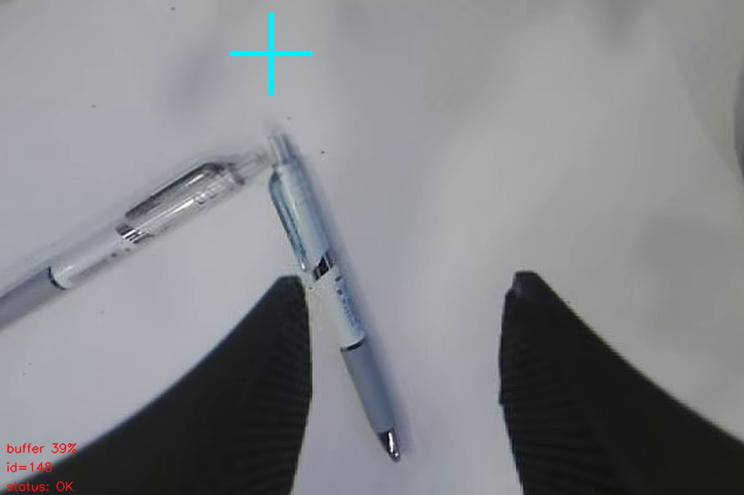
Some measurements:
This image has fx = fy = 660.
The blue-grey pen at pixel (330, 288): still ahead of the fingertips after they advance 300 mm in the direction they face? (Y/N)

N.

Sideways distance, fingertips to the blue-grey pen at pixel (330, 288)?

It's 29 mm left.

